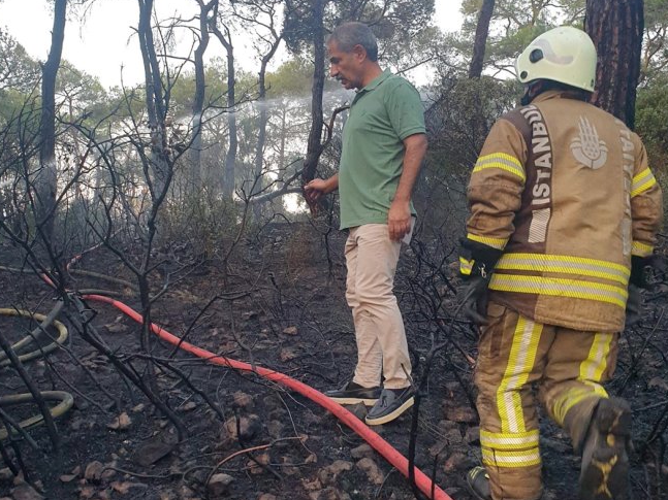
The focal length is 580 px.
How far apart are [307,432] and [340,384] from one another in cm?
69

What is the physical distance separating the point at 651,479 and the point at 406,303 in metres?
2.80

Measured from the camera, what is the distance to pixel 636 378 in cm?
331

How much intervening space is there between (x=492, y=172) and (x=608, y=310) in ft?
2.04

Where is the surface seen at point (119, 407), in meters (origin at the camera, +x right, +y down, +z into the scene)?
(-1.03, 0.76, 2.73)

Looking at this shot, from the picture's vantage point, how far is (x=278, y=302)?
4904 millimetres

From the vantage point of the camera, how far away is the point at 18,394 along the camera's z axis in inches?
110

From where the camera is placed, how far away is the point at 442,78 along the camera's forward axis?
9239 mm

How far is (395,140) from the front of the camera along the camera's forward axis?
9.41 ft

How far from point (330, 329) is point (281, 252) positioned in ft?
8.11

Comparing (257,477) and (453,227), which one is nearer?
(257,477)

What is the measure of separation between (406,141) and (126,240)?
16.8 feet

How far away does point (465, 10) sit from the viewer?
2853 cm

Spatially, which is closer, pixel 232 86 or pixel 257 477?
pixel 257 477

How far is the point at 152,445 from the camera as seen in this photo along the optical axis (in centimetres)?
246

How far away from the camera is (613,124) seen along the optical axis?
221 centimetres

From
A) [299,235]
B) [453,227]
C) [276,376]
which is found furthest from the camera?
[453,227]

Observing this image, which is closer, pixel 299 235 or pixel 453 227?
pixel 299 235

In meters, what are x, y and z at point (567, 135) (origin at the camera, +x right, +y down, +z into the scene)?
(0.83, -0.41, 2.09)

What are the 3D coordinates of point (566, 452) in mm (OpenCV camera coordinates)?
(1027, 896, 2582)

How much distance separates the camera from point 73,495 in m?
2.16

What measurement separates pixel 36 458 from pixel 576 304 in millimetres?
2184

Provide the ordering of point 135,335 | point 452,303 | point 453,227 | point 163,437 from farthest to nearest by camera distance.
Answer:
point 453,227 > point 452,303 > point 135,335 > point 163,437
